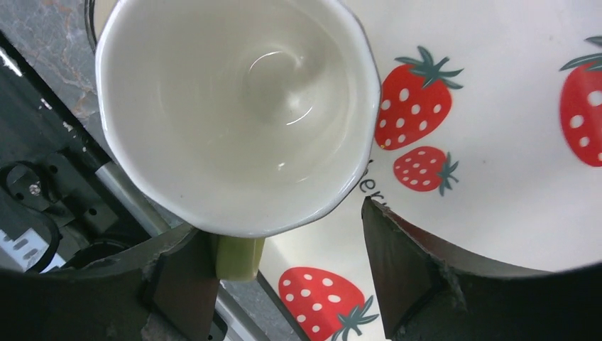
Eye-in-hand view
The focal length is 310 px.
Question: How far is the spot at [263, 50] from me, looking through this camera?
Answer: approx. 5.6 inches

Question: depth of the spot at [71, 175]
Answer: approx. 8.9 inches

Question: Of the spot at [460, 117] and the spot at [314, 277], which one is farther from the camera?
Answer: the spot at [314, 277]

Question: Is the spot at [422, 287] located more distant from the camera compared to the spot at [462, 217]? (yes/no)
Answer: no

